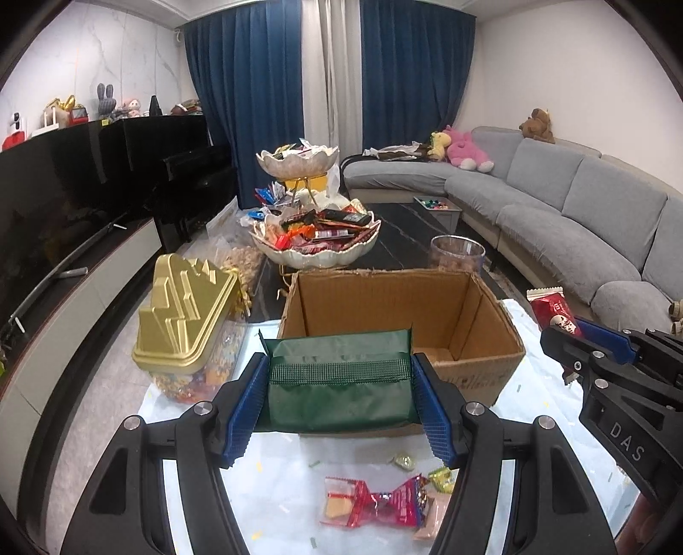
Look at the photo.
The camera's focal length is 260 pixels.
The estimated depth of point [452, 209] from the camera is 159.3 centimetres.
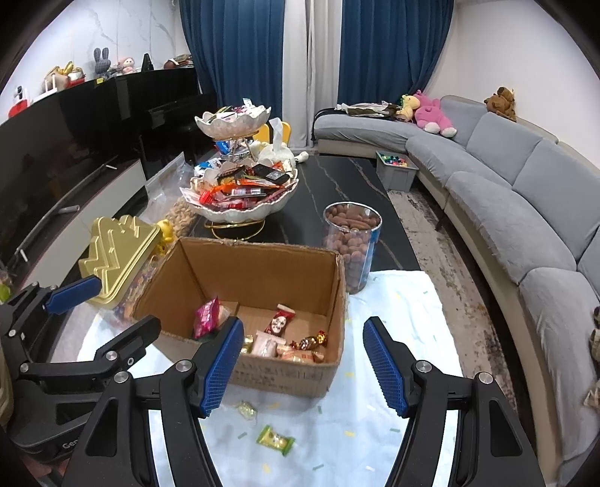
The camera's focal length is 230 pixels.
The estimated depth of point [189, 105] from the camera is 153.5 centimetres.
